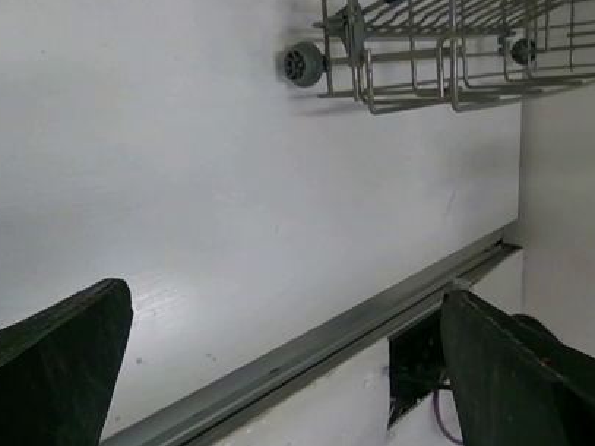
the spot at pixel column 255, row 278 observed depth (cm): 49
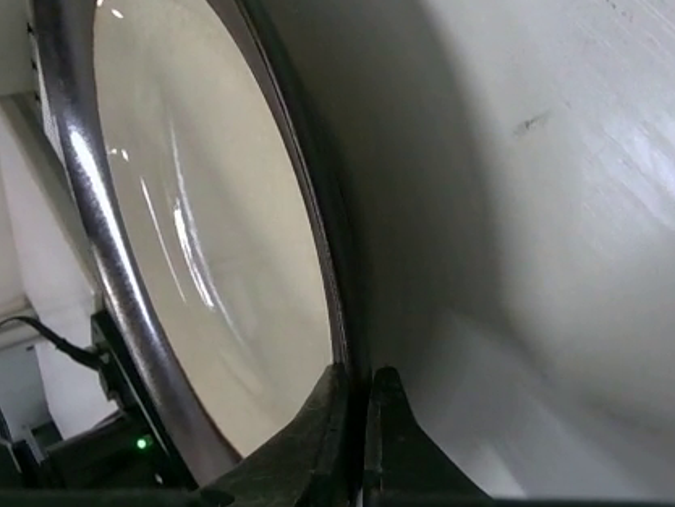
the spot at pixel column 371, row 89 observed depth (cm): 15
